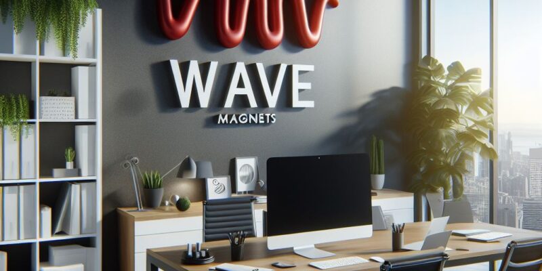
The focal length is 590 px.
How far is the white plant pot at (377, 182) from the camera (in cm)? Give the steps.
Edge pixels: (377, 173), (377, 190)
Actual size ≈ 17.1 cm
Size in the image = 190 − 173 = 17 px
Distance from the camera = focal length × actual size / size in the image = 590 × 17.1 / 17 = 593.5 cm
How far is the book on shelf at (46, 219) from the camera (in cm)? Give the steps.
Edge pixels: (45, 205), (45, 238)
Actual size ≈ 25.2 cm
Size in the image = 238 − 205 = 33 px
Distance from the camera = focal length × actual size / size in the image = 590 × 25.2 / 33 = 450.5 cm
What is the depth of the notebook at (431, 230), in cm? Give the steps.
Edge pixels: (411, 250), (448, 216)
Actual size ≈ 27.7 cm
Size in the image = √((448 − 411)² + (250 − 216)²) = 50 px
Distance from the camera = focal length × actual size / size in the image = 590 × 27.7 / 50 = 326.9 cm
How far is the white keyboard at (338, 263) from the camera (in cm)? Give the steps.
Edge pixels: (312, 267), (366, 259)
Actual size ≈ 28.7 cm
Size in the image = √((366 − 312)² + (267 − 259)²) = 55 px
Distance from the camera = focal length × actual size / size in the image = 590 × 28.7 / 55 = 307.9 cm
